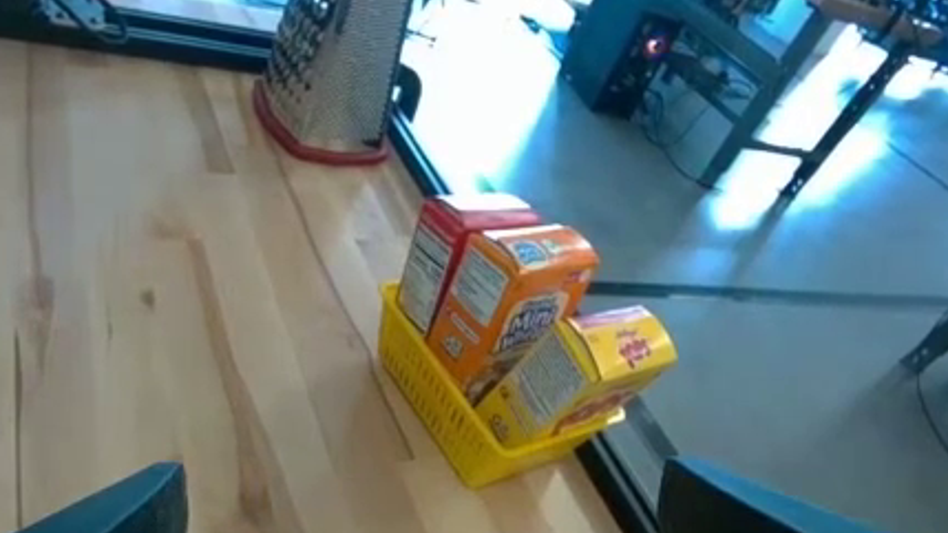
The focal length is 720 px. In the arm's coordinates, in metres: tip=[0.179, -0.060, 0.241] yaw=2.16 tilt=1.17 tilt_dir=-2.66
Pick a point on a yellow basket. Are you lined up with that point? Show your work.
Yellow basket: at (482, 461)
Where the gripper would land if lowered vertically: below the image
Gap right in the image ≈ 0.118 m
Gap up in the image ≈ 0.211 m
Image right, in the arm's axes = (cos(yaw), sin(yaw)) = (cos(2.16), sin(2.16)) = (-0.556, 0.831)
Image up, in the arm's axes = (-sin(yaw), cos(yaw)) = (-0.831, -0.556)
Move = gap right × image right + gap up × image up = 0.118 × (-0.556, 0.831) + 0.211 × (-0.831, -0.556) = (-0.241, -0.019) m
Target = tip + move = (0.179, -0.060) + (-0.241, -0.019) = (-0.062, -0.079) m
Distance to move = √((-0.241)² + (-0.019)²) = 0.242 m
Lined up (within 0.02 m)? 0.242 ≥ 0.02, so no
